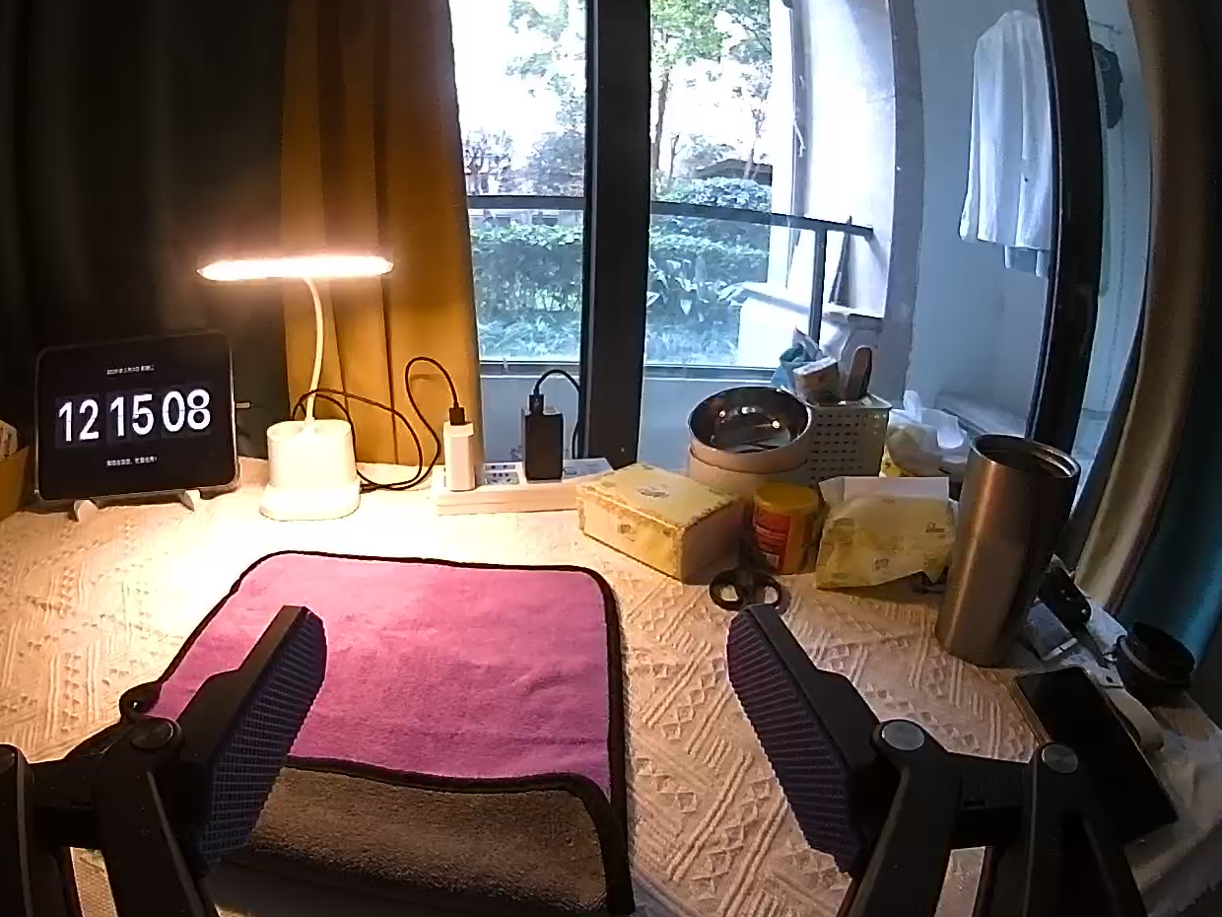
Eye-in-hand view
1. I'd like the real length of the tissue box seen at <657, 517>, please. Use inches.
5.7
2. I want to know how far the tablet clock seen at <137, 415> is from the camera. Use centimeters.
57.3
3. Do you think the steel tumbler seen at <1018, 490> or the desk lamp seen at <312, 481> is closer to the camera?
steel tumbler
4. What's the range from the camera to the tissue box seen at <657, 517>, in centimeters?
47.9
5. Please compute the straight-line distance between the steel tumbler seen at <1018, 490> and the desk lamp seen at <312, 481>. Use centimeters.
62.0
